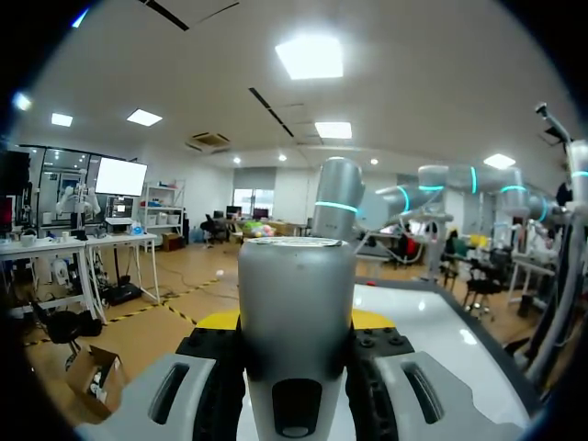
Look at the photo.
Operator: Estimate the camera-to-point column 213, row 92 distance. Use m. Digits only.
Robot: 1.97
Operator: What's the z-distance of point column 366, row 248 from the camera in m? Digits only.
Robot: 1.99
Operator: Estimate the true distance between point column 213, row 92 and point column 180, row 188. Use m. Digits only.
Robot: 3.27
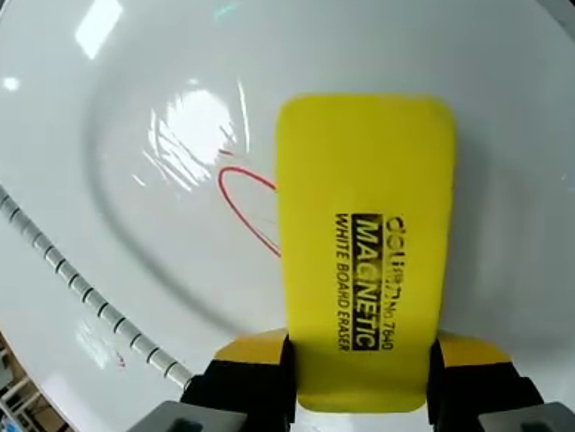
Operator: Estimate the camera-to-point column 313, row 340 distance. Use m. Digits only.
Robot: 0.09
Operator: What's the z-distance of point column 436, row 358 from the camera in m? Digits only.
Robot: 0.08
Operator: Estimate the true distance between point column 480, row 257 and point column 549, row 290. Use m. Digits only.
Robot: 0.04
